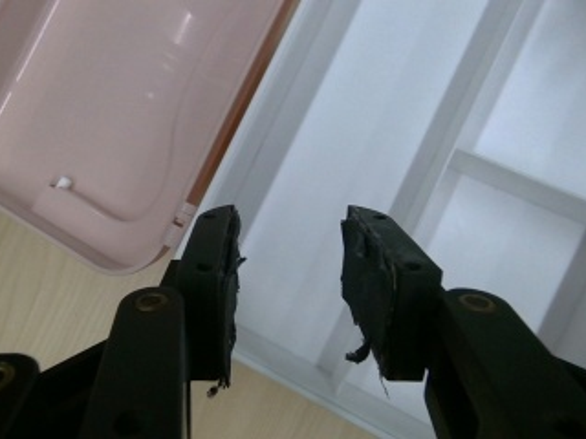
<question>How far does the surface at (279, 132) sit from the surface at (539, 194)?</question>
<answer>Roughly 112 mm</answer>
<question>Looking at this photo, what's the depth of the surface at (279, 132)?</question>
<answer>Roughly 188 mm</answer>
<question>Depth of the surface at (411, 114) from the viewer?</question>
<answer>Roughly 186 mm</answer>
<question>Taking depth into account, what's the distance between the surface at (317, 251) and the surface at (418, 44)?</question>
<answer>Roughly 105 mm</answer>
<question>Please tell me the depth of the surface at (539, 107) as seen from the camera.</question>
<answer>Roughly 178 mm</answer>
